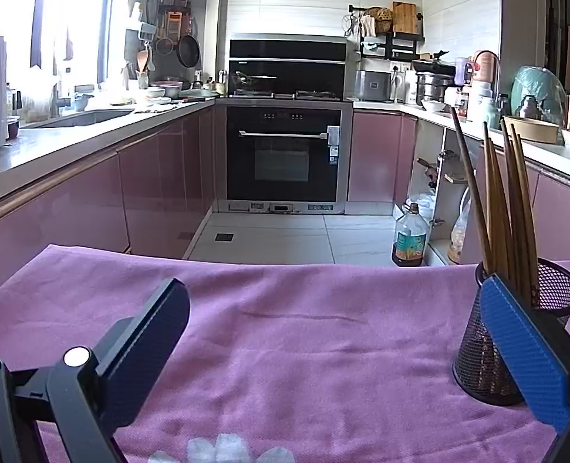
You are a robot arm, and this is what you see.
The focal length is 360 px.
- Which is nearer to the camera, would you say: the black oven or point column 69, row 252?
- point column 69, row 252
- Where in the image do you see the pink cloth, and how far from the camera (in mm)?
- column 320, row 349, 304 millimetres
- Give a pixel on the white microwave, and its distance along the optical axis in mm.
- not found
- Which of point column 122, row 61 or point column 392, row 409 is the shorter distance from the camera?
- point column 392, row 409
